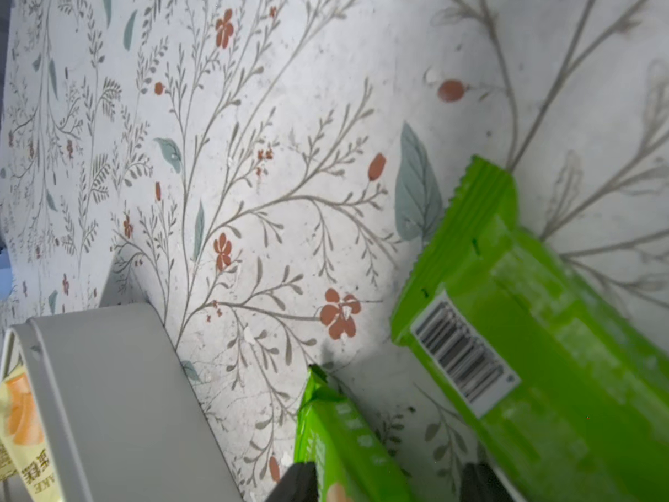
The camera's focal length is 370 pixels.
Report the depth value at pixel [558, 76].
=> Somewhere near 81 mm.
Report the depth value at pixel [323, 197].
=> Somewhere near 138 mm.
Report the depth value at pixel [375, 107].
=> Somewhere near 119 mm.
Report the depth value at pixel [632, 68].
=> Somewhere near 71 mm.
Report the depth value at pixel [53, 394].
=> Somewhere near 185 mm.
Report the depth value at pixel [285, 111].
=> Somewhere near 151 mm.
